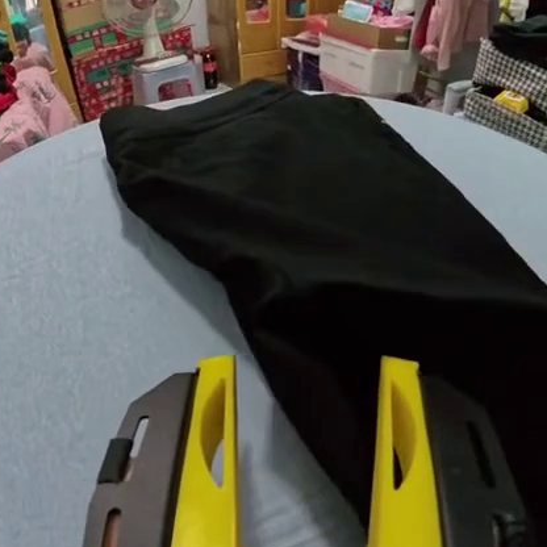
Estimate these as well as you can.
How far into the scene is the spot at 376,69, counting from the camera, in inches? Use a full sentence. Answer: The spot at 376,69 is at a depth of 86.9 in.
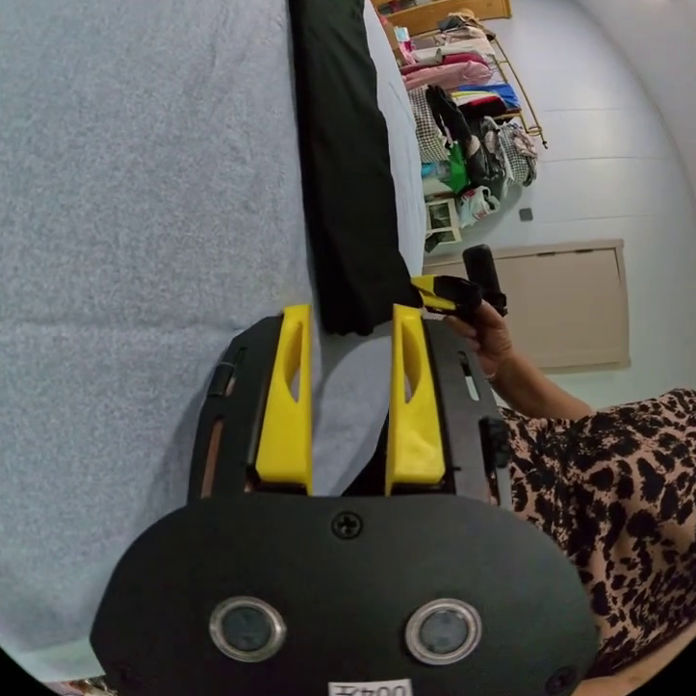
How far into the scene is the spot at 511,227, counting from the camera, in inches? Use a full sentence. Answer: The spot at 511,227 is at a depth of 86.8 in.
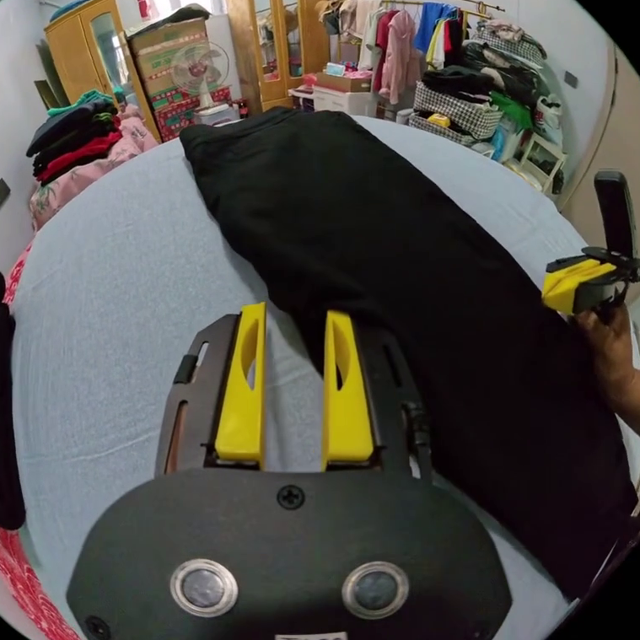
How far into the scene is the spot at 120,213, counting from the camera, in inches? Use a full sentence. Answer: The spot at 120,213 is at a depth of 10.7 in.
